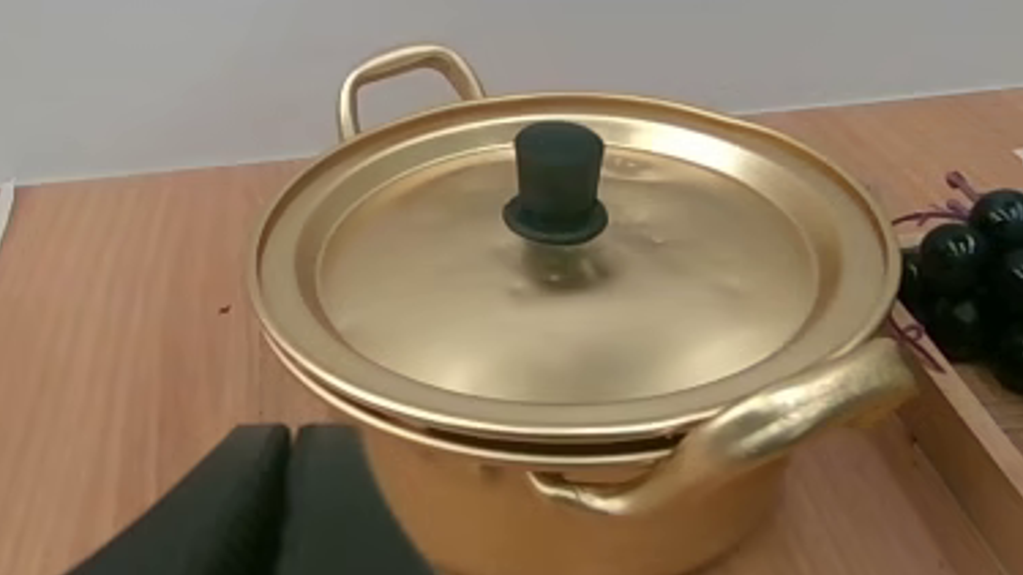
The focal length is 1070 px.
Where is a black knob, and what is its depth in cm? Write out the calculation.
Position in the image: (557, 211)
Endpoints: (556, 121), (556, 243)
Size in the image = 243 - 121 = 122 px
Actual size ~ 3.2 cm
Distance from the camera = focal length * actual size / size in the image = 1070 * 3.2 / 122 = 28.1 cm
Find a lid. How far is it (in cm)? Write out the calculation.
Position in the image: (677, 257)
Endpoints: (255, 268), (896, 268)
Size in the image = 896 - 255 = 641 px
Actual size ~ 16.3 cm
Distance from the camera = focal length * actual size / size in the image = 1070 * 16.3 / 641 = 27.2 cm
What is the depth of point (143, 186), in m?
0.485
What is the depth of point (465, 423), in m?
0.224
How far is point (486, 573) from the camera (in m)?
0.269
